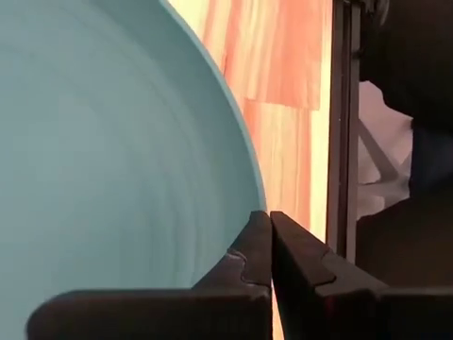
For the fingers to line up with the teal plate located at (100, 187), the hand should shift 0.077 m left.
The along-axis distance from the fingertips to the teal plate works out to 0.036 m.
